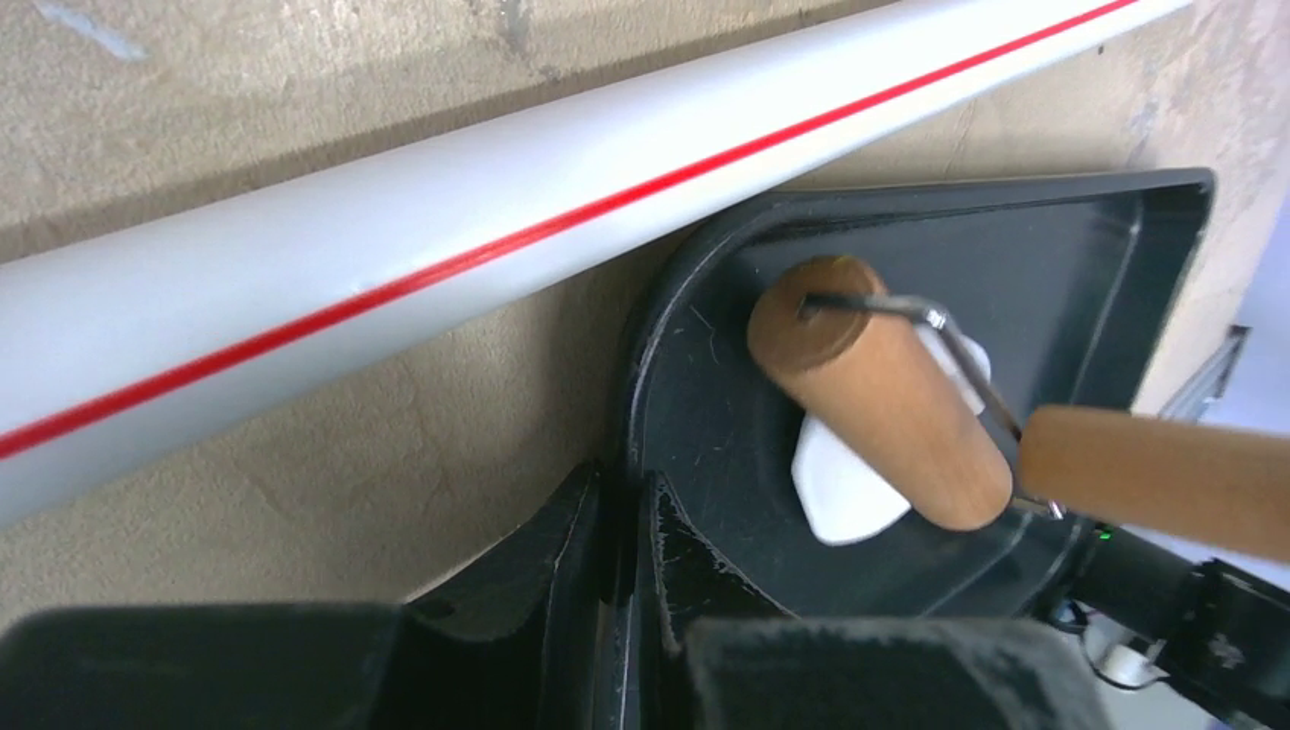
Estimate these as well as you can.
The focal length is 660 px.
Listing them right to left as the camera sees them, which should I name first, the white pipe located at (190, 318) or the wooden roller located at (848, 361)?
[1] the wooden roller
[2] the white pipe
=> [1]
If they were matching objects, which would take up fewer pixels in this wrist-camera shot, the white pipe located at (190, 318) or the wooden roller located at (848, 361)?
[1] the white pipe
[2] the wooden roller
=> [2]
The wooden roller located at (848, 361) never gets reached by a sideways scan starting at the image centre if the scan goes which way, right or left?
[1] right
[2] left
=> [2]
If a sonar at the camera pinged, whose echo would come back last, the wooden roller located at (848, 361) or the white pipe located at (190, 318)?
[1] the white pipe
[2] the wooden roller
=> [2]
